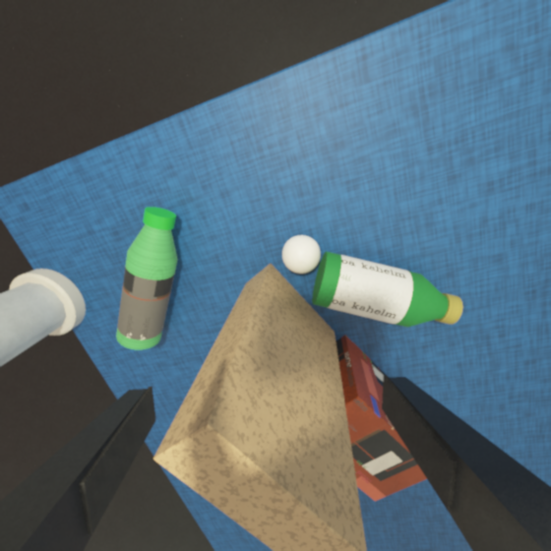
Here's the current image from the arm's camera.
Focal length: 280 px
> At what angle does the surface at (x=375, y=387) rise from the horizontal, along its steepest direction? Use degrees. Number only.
90
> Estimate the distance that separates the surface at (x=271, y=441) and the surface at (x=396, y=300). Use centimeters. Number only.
17.4
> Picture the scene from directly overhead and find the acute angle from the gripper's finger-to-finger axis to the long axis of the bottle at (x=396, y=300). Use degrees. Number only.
13
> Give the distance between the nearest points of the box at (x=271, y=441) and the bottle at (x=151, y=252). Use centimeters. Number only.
7.9
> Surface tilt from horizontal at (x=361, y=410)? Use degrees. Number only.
0
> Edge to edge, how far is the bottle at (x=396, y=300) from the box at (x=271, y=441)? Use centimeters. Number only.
1.4
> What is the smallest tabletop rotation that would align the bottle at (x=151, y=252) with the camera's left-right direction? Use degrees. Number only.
71
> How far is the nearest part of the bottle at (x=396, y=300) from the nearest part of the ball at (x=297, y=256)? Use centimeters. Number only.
0.4
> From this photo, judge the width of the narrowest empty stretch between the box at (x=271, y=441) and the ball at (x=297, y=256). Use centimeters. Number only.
1.8
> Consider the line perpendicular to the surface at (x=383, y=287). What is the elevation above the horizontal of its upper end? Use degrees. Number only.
59
